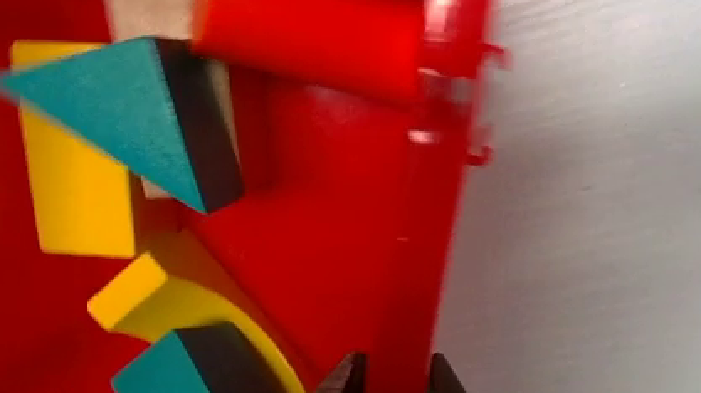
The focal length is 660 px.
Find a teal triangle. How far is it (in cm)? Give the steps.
Pixel: (108, 93)
Opposite edges: (98, 146), (157, 46)
Apparent span = sqrt((157 - 98)^2 + (146 - 46)^2) = 116 px
Physical span ≈ 2.4 cm
Distance = focal length * physical span / apparent span = 660 * 2.4 / 116 = 13.7 cm
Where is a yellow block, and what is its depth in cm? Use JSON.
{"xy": [175, 288], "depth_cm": 16.9}
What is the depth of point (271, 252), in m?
0.19
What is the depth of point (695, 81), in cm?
16.4
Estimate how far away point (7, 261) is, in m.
0.18
